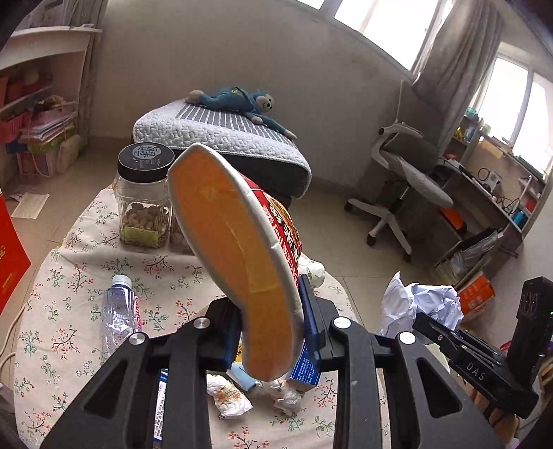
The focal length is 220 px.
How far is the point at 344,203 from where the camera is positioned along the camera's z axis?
1485 mm

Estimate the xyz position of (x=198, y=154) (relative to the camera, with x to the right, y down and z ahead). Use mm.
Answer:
(-29, -26, 75)

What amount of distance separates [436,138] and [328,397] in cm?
166.0

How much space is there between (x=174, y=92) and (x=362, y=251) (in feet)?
4.335

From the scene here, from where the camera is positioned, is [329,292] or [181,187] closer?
[181,187]

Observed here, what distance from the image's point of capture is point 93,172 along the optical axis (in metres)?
0.778

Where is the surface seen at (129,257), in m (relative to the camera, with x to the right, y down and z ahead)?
(-0.243, 0.053, 0.300)

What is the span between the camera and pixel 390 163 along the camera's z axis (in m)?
1.091

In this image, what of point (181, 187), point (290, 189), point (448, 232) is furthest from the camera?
point (448, 232)

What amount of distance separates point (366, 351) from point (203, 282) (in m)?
0.331

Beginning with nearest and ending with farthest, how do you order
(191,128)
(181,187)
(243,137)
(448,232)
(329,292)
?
(181,187)
(329,292)
(191,128)
(243,137)
(448,232)

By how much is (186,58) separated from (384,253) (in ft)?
5.074

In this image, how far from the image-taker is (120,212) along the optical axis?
286 mm

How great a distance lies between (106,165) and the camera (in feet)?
2.804

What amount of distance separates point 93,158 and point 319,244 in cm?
131.5

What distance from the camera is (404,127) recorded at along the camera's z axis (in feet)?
3.060

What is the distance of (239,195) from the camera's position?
0.074 meters

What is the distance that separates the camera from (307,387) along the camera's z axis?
0.226 m

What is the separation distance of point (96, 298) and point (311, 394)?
36.1cm

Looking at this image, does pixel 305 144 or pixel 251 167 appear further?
pixel 305 144

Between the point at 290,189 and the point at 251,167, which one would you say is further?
the point at 290,189

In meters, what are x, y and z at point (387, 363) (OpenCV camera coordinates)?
(0.041, 0.050, 0.060)

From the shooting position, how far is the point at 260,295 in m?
0.078
